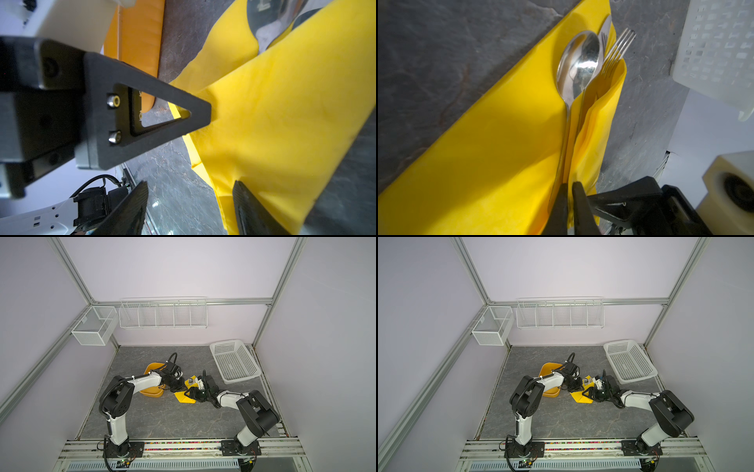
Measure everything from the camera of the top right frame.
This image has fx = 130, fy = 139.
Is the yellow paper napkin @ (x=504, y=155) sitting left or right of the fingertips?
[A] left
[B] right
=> [A]
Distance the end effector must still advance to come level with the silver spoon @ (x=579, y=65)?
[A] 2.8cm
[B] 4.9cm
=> [A]
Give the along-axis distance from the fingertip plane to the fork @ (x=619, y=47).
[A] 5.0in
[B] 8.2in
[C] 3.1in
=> [C]
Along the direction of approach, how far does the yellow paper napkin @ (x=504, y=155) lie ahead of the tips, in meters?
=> 0.005m.
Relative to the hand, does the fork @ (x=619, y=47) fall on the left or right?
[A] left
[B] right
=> [B]
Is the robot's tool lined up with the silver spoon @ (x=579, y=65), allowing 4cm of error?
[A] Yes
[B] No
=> [B]
